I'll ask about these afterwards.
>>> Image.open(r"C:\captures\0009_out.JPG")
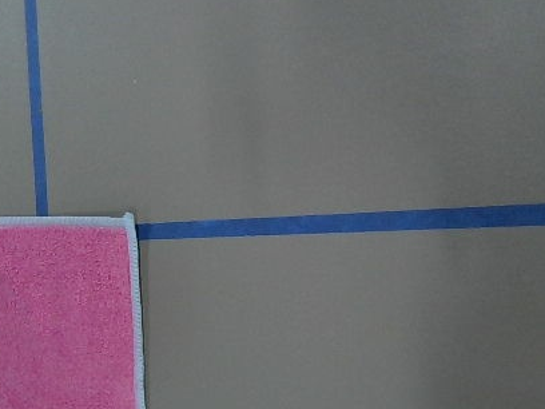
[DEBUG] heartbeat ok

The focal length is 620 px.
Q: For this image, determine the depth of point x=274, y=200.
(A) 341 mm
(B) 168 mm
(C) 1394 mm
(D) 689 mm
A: A
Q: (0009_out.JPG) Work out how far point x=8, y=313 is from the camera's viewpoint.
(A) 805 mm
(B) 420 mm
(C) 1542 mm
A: B
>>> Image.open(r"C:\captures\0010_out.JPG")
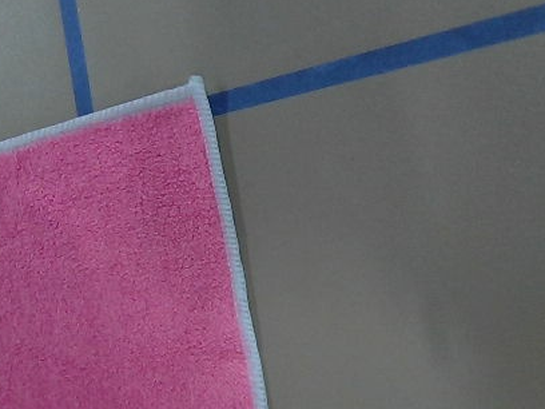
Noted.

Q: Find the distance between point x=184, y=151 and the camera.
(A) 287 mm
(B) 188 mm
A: A
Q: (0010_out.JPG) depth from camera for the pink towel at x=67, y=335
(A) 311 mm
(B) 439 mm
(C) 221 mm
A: A
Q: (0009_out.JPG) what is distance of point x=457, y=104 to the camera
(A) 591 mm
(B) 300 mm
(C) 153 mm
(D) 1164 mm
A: B
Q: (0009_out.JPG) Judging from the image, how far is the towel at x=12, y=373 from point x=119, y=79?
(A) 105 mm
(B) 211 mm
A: B
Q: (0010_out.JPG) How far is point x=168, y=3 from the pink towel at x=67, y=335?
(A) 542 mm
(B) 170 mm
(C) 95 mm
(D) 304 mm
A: B
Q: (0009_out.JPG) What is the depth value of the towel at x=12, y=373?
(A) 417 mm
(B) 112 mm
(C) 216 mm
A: A
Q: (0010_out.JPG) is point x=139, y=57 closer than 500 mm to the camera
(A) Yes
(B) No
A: A
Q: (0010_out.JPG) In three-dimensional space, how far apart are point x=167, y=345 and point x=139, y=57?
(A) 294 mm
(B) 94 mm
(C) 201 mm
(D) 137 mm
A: D
